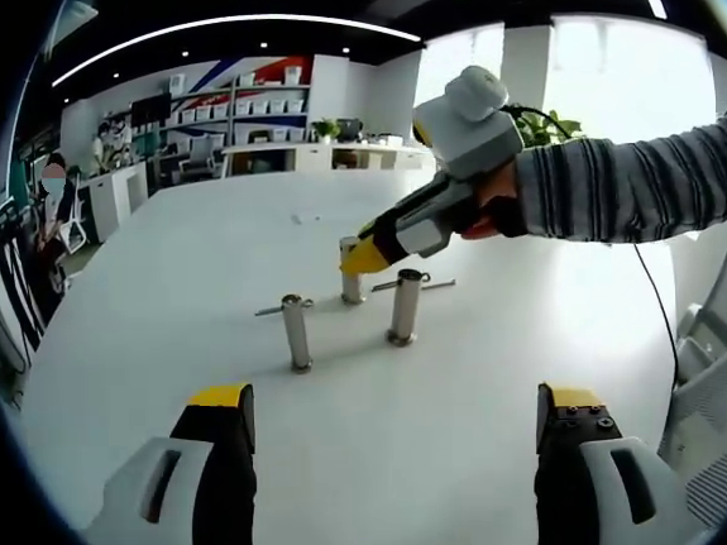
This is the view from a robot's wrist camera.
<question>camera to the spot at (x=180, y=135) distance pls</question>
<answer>Maybe 352.1 centimetres.</answer>
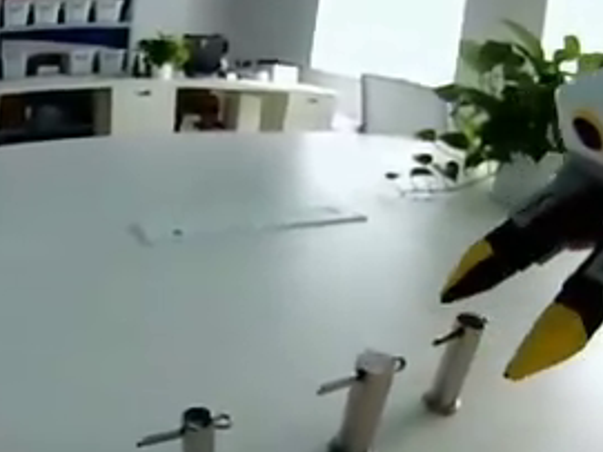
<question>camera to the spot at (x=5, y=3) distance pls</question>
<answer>Maybe 378.2 centimetres.</answer>
